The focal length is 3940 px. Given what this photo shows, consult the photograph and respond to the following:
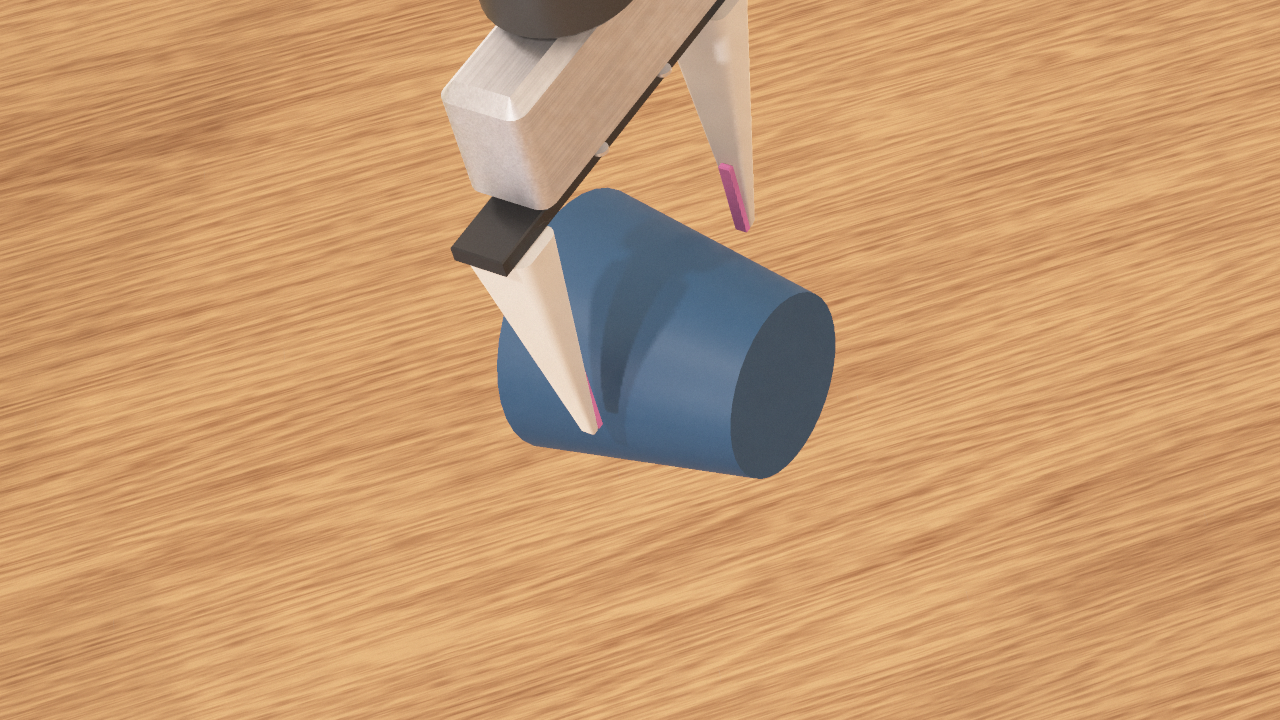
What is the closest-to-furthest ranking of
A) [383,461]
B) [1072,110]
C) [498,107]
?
[498,107] → [383,461] → [1072,110]

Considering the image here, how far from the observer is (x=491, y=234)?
1101 millimetres

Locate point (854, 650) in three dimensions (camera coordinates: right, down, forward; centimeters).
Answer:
(12.4, 16.8, 227.5)

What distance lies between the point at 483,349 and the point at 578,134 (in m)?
1.316

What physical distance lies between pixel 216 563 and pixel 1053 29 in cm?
68.5

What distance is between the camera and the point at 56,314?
2418 millimetres

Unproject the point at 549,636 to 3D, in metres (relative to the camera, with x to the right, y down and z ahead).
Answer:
(-0.052, 0.160, 2.276)

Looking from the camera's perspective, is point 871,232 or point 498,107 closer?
point 498,107

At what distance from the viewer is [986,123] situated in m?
2.540

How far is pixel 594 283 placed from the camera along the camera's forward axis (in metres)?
1.183

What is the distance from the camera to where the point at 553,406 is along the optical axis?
3.916 feet

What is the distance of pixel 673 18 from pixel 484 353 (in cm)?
129.3

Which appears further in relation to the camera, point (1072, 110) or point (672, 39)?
point (1072, 110)

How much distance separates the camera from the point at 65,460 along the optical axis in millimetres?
2347

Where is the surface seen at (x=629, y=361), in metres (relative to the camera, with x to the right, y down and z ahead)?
(-0.003, 0.000, 1.176)

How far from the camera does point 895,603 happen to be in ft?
7.537

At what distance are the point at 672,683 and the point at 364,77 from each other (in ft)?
1.675

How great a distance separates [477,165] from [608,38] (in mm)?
51

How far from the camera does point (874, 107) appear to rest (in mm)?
2546

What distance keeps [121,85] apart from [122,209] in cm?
10.7

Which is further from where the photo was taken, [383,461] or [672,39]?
[383,461]

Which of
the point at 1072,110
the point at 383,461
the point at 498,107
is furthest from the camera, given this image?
the point at 1072,110

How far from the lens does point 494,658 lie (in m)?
2.265
